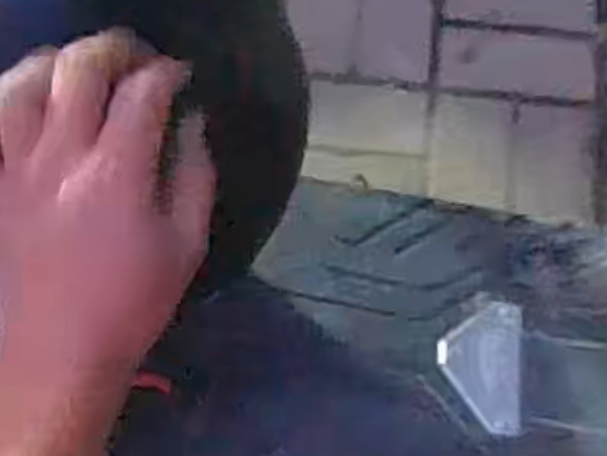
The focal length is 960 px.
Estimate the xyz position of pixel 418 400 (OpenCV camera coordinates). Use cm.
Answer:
(8.4, 12.6, 70.1)

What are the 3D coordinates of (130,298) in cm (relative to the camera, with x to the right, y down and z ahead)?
(-6.6, 2.7, 36.3)

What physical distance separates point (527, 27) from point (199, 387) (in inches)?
27.56

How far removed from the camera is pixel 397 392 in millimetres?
701

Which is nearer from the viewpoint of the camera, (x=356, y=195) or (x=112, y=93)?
(x=112, y=93)

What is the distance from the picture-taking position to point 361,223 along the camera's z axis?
0.752 metres

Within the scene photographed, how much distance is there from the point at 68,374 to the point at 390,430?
385 mm

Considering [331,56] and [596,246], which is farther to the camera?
[331,56]

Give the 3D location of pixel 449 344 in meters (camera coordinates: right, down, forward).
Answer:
(0.109, 0.087, 0.715)

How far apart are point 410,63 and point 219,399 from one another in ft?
1.953

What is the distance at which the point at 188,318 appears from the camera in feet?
2.236

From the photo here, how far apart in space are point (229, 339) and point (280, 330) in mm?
39

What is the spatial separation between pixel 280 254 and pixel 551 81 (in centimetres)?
55.3

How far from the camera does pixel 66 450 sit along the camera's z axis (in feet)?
1.134

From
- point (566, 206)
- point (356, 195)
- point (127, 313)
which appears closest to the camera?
point (127, 313)

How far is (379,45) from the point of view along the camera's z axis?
1.153 metres

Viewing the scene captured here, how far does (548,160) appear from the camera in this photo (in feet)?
3.618

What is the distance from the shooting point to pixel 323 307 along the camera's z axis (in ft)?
2.347

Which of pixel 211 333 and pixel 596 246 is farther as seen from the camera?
pixel 596 246

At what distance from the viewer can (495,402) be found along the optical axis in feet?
2.281

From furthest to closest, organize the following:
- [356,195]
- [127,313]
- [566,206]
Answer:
[566,206], [356,195], [127,313]

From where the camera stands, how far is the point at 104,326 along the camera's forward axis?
35.8 centimetres

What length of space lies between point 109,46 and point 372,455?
41.0 cm
